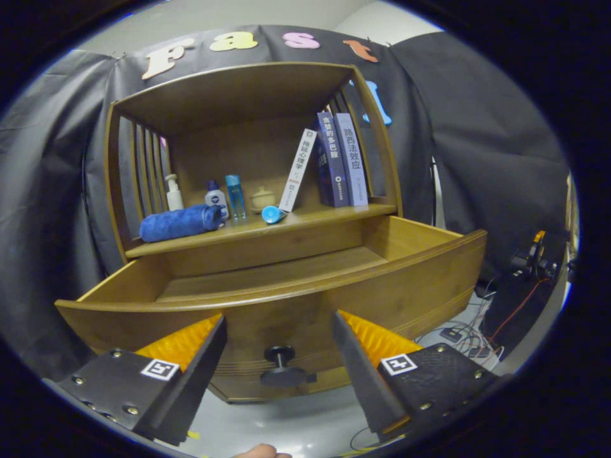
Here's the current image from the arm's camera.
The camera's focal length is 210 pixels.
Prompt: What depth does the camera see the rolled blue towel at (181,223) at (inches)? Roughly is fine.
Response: 14 in

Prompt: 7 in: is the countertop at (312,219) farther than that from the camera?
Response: yes

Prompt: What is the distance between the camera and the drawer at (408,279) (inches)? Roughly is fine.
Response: 7 in

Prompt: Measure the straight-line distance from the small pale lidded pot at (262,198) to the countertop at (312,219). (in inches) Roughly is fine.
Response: 10 in

